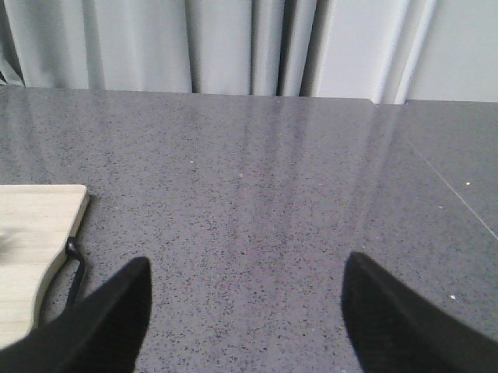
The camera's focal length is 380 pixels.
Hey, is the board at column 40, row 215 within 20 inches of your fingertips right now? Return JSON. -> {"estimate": true}
